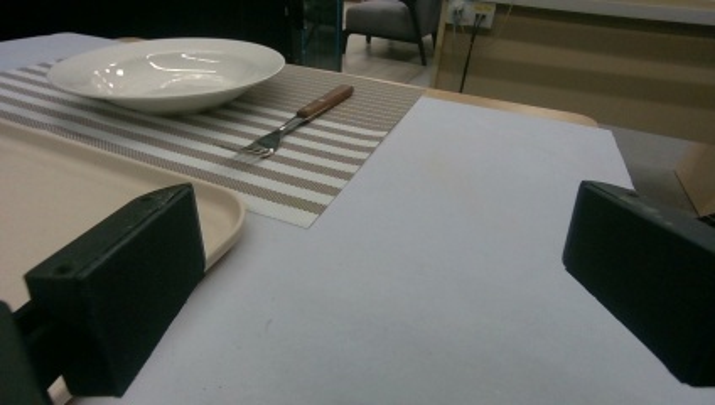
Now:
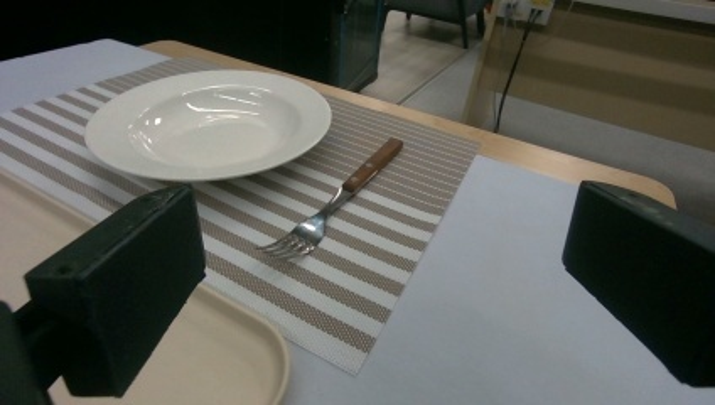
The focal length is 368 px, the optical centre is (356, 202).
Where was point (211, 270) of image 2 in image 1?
[174, 172]
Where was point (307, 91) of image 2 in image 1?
[263, 50]
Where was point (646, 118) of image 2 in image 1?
[589, 108]
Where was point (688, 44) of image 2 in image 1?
[614, 38]
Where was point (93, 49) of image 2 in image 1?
[53, 39]
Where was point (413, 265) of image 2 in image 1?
[362, 161]
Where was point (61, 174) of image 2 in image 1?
[22, 117]
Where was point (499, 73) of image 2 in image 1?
[453, 76]
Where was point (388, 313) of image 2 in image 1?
[339, 190]
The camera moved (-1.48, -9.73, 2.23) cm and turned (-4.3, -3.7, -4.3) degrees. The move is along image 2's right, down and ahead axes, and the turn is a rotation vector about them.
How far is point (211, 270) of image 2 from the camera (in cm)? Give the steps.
In image 1: (174, 172)
Lens distortion: small
Corrected for the turn = (174, 172) rotated by (4.3, 3.7, 4.3) degrees = (205, 133)
Parallax in y = 133 − 270 = -137 px
Pixels from centre = 133 − 202 = -69 px
Depth = (focal length × move down − pixels from centre × move ahead) ÷ parallax = (368 × (-9.73) − (-69) × 2.23) ÷ (-137) = (-3580.64 − (-153.87)) ÷ (-137) = -3426.77 ÷ (-137) = 25.0 cm
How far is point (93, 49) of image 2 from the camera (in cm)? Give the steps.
In image 1: (53, 39)
Lens distortion: small
Corrected for the turn = (53, 39) rotated by (4.3, 3.7, 4.3) degrees = (94, -8)
Parallax in y = -8 − 49 = -57 px
Pixels from centre = -8 − 202 = -210 px
Depth = (focal length × move down − pixels from centre × move ahead) ÷ parallax = (368 × (-9.73) − (-210) × 2.23) ÷ (-57) = (-3580.64 − (-468.3)) ÷ (-57) = -3112.34 ÷ (-57) = 54.6 cm
